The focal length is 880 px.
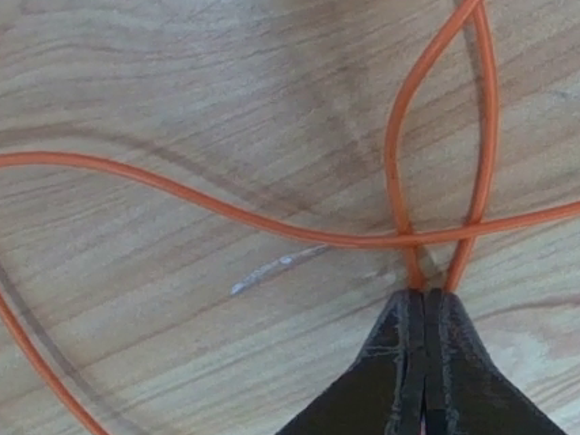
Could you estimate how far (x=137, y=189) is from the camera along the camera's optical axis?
0.478 ft

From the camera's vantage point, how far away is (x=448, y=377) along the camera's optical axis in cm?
10.3

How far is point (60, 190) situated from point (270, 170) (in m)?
0.034

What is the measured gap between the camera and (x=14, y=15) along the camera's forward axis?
134mm

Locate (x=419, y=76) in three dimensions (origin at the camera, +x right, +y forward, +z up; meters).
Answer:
(0.020, 0.131, 0.021)

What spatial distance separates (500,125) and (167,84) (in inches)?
2.00

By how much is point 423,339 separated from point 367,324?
3.5 cm

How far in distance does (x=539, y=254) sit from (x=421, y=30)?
4.3 cm

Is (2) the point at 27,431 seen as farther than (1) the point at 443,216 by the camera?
Yes

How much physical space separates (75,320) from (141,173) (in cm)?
3.2

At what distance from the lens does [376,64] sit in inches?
5.16

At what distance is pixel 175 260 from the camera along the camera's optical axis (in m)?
0.152

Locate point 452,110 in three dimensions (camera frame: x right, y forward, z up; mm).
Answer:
(25, 133, 16)

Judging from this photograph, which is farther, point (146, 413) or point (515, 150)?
point (146, 413)

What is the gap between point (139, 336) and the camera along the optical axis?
160 mm

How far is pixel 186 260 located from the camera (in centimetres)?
15.1

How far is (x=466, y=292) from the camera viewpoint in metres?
0.148

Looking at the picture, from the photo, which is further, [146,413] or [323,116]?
[146,413]

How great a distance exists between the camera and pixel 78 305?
15.8cm

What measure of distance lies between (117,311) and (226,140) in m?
0.039

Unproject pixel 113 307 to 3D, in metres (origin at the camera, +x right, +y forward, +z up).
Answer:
(-0.029, 0.158, -0.015)
